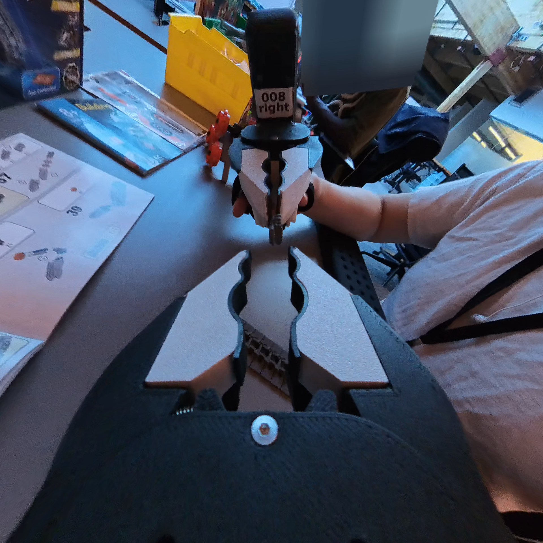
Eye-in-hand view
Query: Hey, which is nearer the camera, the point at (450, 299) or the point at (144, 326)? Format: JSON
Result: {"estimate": "point at (144, 326)"}
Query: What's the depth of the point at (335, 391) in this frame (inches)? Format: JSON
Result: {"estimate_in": 2.5}
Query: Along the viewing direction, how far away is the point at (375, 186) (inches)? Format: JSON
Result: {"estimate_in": 157.1}
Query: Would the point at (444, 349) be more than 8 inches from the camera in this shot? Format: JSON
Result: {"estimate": true}
